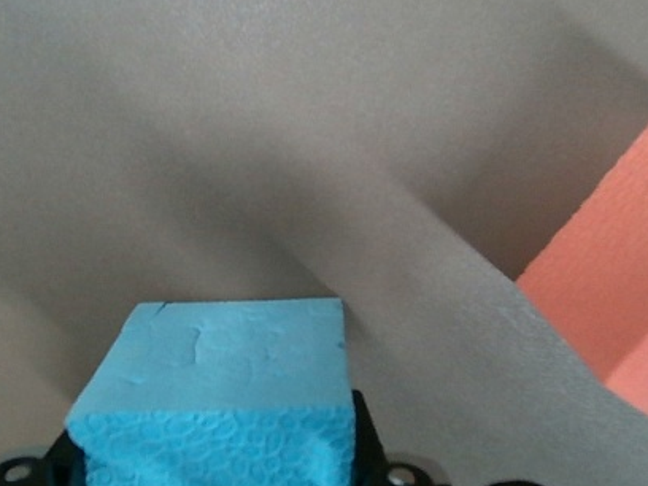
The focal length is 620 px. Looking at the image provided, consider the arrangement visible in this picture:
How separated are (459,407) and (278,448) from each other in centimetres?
8.2

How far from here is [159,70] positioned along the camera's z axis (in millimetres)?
161

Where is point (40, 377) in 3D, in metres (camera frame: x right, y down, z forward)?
(-0.088, 0.042, 0.186)

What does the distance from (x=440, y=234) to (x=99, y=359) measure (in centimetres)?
10.8

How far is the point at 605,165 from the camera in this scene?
168mm

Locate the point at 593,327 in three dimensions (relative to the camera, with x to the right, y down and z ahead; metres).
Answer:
(0.055, 0.017, 0.134)

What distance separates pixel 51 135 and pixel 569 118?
0.141 metres

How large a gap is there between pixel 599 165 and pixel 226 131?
100 mm

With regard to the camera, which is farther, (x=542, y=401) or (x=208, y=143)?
(x=542, y=401)

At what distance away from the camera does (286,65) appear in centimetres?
16.1

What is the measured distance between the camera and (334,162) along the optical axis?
16.8 cm

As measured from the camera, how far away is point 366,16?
0.158 m

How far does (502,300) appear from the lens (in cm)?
17.9

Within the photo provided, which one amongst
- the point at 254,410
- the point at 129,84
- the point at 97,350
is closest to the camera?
the point at 254,410

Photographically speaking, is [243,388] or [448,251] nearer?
[243,388]

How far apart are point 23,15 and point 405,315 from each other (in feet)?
0.444

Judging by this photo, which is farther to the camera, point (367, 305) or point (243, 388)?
point (367, 305)

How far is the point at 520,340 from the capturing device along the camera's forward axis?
18.2 centimetres

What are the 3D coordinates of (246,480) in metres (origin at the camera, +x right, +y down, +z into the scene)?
(-0.015, 0.047, 0.124)

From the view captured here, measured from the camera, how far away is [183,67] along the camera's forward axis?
0.161 m

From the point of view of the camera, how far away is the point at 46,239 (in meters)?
0.174

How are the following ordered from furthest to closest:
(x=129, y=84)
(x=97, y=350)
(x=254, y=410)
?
(x=97, y=350) → (x=129, y=84) → (x=254, y=410)

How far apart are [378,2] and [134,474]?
125 millimetres
